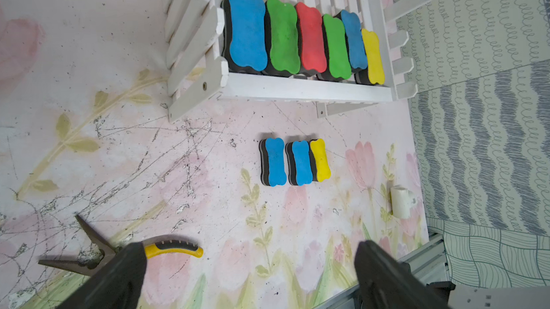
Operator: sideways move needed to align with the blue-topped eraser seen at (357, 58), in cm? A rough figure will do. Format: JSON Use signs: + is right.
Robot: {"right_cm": 13}
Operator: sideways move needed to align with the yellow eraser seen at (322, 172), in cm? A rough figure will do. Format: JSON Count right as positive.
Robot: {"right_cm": 13}
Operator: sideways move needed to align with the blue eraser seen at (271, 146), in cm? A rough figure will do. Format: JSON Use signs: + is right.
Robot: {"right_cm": 3}
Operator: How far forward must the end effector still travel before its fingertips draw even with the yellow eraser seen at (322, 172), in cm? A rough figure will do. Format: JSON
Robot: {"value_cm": 27}
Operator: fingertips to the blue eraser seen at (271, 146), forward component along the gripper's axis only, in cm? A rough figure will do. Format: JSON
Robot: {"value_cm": 24}
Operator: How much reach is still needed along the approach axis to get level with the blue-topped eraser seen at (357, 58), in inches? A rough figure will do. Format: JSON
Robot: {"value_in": 9}
